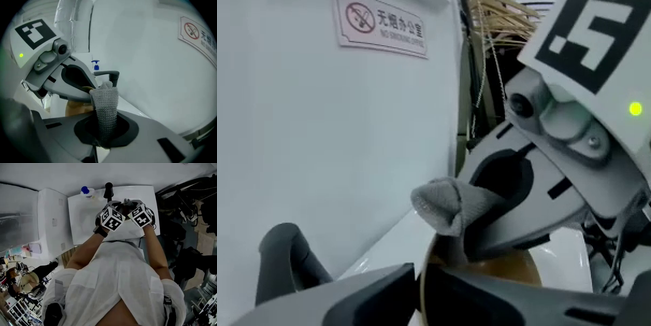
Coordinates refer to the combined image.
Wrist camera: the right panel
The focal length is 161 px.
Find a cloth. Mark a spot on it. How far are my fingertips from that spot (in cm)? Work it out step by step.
Where the fingertips would meet: pixel (427, 260), depth ≈ 11.0 cm
Cloth: pixel (446, 203), depth ≈ 8.7 cm
Forward = object depth − fingertip depth = 8.7 − 11.0 = -2.3 cm
Right of the fingertips ≈ 0.8 cm
Down from the fingertips ≈ -4.4 cm
Total distance = √(forward² + right² + down²) = √((-2.3)² + 0.8² + (-4.4)²) = 5.0 cm
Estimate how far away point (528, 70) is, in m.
0.069
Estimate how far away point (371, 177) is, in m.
0.310
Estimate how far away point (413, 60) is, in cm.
32.9
